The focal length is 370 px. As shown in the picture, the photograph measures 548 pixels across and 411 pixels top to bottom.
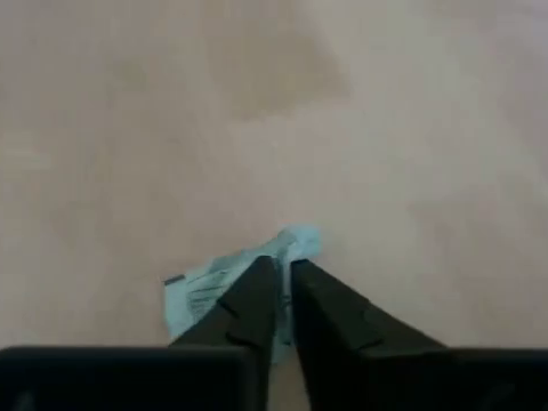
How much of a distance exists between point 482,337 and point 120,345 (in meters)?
0.104

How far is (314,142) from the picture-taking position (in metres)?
0.135

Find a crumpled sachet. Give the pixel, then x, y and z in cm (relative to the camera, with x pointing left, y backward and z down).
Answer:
[207, 290], at (2.0, -11.1, 2.6)

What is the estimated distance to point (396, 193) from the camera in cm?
12.7

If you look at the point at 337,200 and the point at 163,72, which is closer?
the point at 337,200

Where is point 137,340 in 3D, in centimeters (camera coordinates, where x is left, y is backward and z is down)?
(4.0, -10.4, 4.0)

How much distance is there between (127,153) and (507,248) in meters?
0.131

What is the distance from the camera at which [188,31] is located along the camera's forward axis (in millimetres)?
157

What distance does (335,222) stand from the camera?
12.2 cm

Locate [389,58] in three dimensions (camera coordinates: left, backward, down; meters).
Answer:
(-0.047, -0.153, -0.059)

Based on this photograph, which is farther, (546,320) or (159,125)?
(159,125)

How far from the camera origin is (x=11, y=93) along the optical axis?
141 millimetres

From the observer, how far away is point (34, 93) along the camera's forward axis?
14.1 centimetres

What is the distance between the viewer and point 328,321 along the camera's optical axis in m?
0.071

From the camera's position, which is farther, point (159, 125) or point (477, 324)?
point (159, 125)

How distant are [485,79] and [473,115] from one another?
0.020 metres

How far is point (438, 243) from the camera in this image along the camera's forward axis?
0.395 ft

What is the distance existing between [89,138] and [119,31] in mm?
57
